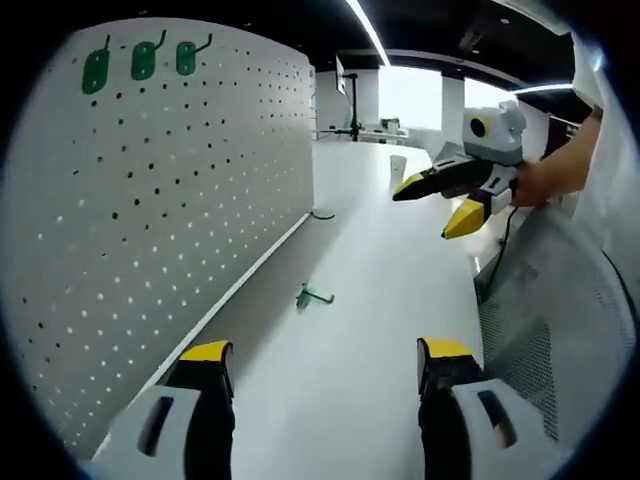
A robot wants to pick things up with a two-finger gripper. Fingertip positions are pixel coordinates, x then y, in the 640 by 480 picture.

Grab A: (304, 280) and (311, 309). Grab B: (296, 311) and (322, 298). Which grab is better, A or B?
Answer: A

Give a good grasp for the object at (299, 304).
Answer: [[289, 302], [315, 291]]

